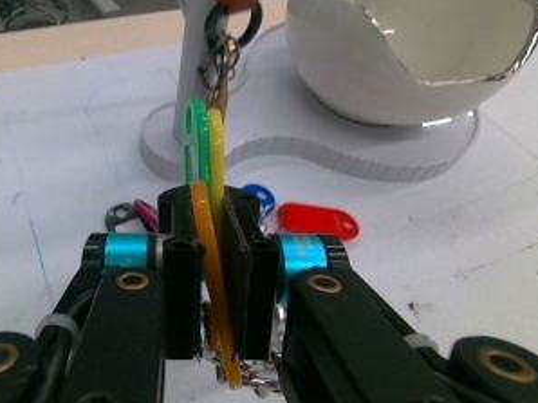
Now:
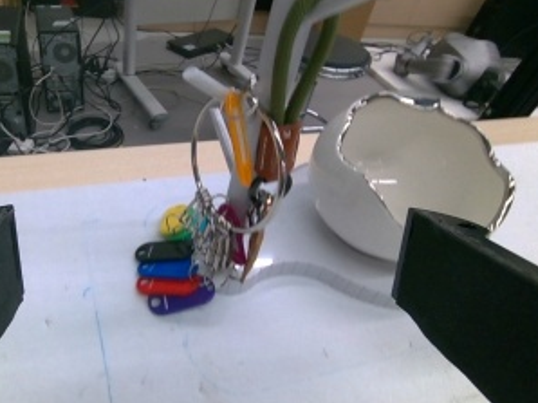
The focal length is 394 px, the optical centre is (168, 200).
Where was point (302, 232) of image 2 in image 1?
[280, 102]
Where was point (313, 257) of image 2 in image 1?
[295, 130]
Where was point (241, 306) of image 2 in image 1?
hidden
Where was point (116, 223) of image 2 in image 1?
[49, 112]
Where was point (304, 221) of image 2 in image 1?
[282, 90]
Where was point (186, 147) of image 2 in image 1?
[134, 21]
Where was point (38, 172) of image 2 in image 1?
out of view
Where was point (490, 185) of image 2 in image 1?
[514, 15]
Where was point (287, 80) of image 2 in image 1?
out of view
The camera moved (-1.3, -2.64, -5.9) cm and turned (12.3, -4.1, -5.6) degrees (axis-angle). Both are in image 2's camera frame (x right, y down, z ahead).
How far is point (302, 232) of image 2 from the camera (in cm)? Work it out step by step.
Same point in image 1: (280, 102)
Lens distortion: small
Without the rotation = (280, 102) rotated by (-12.3, 4.1, 5.6) degrees = (313, 200)
Disparity in y = 200 - 232 = -32 px
Pixels from centre = 200 - 200 = 0 px
Depth = (focal length * move down - pixels from centre * move ahead) / disparity = (394 * (-2.64) - 0 * (-5.9)) / (-32) = (-1040.16 - 0) / (-32) = -1040.16 / (-32) = 32.5 cm
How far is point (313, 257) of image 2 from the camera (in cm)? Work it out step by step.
Same point in image 1: (295, 130)
Lens distortion: small
Without the rotation = (295, 130) rotated by (-12.3, 4.1, 5.6) degrees = (327, 229)
Disparity in y = 229 - 257 = -28 px
Pixels from centre = 229 - 200 = 29 px
Depth = (focal length * move down - pixels from centre * move ahead) / disparity = (394 * (-2.64) - 29 * (-5.9)) / (-28) = (-1040.16 - (-171.1)) / (-28) = -869.06 / (-28) = 31.0 cm
